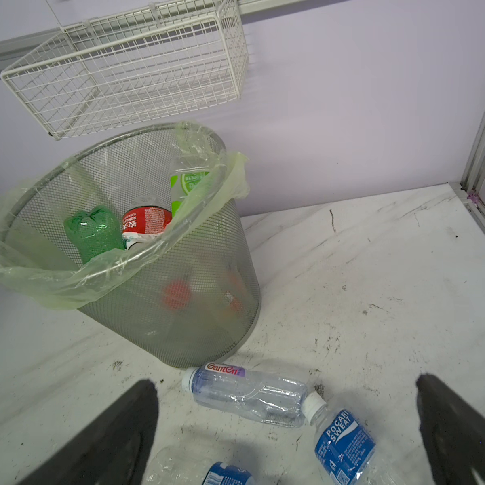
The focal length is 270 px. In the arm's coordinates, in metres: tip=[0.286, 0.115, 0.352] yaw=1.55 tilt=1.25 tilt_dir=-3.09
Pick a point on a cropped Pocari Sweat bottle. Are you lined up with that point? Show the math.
Cropped Pocari Sweat bottle: pixel (353, 462)
Spot straight below the gripper: (339, 480)
Error right in the image ≈ 0.021 m
Error up in the image ≈ 0.009 m
Image right, in the arm's axes = (cos(yaw), sin(yaw)) = (cos(1.55), sin(1.55)) = (0.021, 1.000)
Image up, in the arm's axes = (-sin(yaw), cos(yaw)) = (-1.000, 0.021)
Move = error right × image right + error up × image up = 0.021 × (0.021, 1.000) + 0.009 × (-1.000, 0.021) = (-0.009, 0.021) m
New position = tip + move = (0.286, 0.115) + (-0.009, 0.021) = (0.277, 0.136) m
Distance to move = √((-0.009)² + 0.021²) = 0.023 m
Lined up (within 0.02 m)? 0.023 ≥ 0.02, so no
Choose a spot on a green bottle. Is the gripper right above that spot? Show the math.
Green bottle: pixel (92, 229)
Spot straight below the gripper: (339, 480)
Error right in the image ≈ -0.278 m
Error up in the image ≈ 0.231 m
Image right, in the arm's axes = (cos(yaw), sin(yaw)) = (cos(1.55), sin(1.55)) = (0.021, 1.000)
Image up, in the arm's axes = (-sin(yaw), cos(yaw)) = (-1.000, 0.021)
Move = error right × image right + error up × image up = -0.278 × (0.021, 1.000) + 0.231 × (-1.000, 0.021) = (-0.237, -0.273) m
New position = tip + move = (0.286, 0.115) + (-0.237, -0.273) = (0.049, -0.158) m
Distance to move = √((-0.237)² + (-0.273)²) = 0.362 m
Lined up (within 0.02 m)? 0.362 ≥ 0.02, so no
